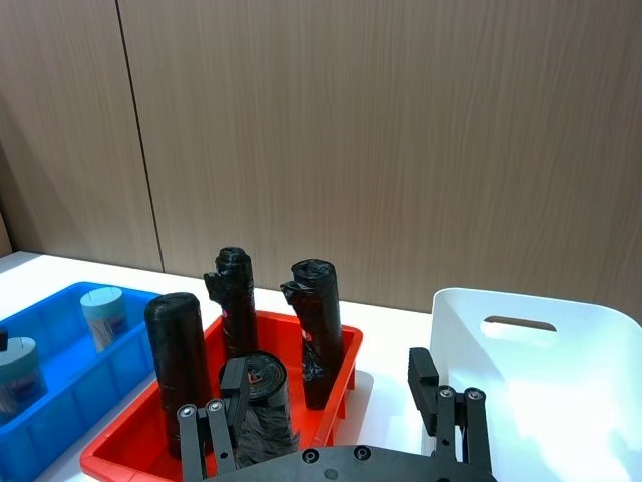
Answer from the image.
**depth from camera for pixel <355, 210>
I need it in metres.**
That's 0.602 metres.

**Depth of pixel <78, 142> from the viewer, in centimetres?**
It's roughly 70.7 centimetres from the lens.

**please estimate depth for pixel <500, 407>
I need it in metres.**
0.438 metres or so.

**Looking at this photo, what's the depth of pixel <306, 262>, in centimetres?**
That's 40.7 centimetres.

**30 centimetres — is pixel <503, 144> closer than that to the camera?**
No.

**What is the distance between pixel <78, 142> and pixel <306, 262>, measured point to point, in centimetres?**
Approximately 55.4 centimetres.

